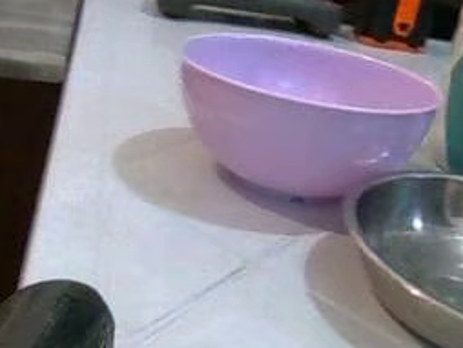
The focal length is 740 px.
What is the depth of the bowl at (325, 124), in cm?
37.2
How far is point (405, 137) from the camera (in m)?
0.362
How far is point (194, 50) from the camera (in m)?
0.405
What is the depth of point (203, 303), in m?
0.303
